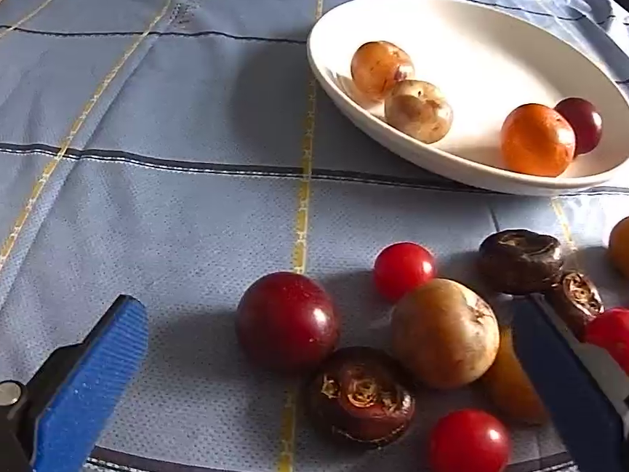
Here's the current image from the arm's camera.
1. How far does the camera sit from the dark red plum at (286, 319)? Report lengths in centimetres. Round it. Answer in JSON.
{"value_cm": 15}
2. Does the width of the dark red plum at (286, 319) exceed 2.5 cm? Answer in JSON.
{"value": true}
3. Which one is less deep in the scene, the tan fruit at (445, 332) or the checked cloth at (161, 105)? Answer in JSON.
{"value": "tan fruit"}
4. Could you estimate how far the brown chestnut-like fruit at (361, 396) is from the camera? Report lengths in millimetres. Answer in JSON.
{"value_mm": 148}
